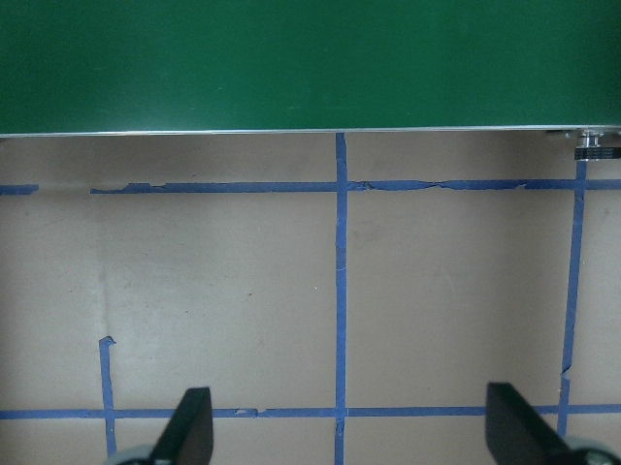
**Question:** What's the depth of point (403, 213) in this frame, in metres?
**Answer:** 0.454 m.

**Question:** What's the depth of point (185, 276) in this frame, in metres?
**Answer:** 0.462 m.

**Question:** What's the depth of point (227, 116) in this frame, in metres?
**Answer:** 0.367 m.

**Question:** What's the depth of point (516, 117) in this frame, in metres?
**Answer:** 0.370 m.

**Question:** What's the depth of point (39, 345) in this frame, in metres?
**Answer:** 0.471 m.

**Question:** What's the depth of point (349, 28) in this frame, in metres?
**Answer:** 0.361 m.

